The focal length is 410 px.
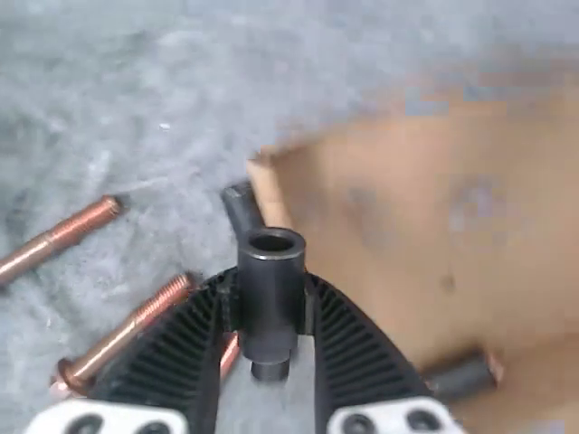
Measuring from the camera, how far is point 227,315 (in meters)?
0.112

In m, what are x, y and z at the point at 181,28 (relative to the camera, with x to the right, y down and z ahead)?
(-0.051, -0.090, 0.199)

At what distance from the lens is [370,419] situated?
7.3 centimetres

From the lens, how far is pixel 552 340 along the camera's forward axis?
0.249 m

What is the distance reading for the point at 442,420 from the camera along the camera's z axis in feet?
0.238

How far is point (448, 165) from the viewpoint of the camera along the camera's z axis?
220 mm

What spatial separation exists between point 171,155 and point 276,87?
6.4cm

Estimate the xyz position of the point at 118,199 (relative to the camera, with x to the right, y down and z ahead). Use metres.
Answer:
(-0.082, -0.007, 0.201)

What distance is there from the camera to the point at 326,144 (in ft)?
0.683

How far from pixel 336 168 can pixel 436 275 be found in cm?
8.5

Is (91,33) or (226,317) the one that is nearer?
(226,317)

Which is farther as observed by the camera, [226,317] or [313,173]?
[313,173]

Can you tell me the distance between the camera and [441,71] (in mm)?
224

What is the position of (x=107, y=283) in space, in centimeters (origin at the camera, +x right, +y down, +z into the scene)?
(-8.9, 3.5, 20.6)

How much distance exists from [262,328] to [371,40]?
0.171m

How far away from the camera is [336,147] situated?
0.687 feet

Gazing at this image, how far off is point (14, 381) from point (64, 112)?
0.442ft

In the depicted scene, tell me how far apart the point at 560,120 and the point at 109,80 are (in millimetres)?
236

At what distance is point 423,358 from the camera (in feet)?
0.781

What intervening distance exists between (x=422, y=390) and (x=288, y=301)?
42 mm
